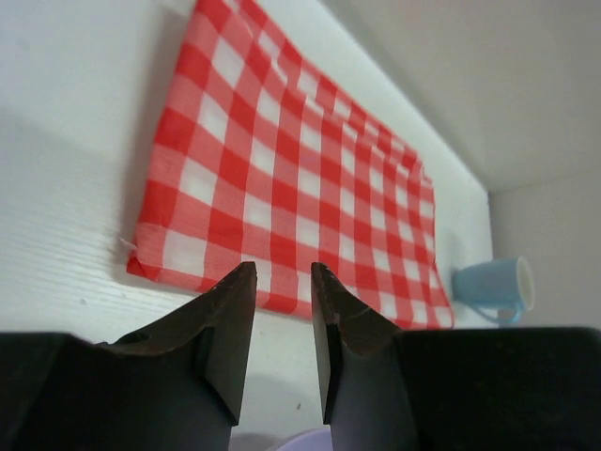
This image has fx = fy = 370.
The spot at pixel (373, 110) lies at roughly 532 millimeters from the camera.
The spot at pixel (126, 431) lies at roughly 50 millimeters from the camera.
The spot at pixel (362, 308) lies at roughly 95 millimeters from the camera.
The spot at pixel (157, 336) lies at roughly 75 millimeters from the camera.
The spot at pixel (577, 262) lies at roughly 737 millimeters from the camera.
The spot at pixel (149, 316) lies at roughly 249 millimeters from the camera.
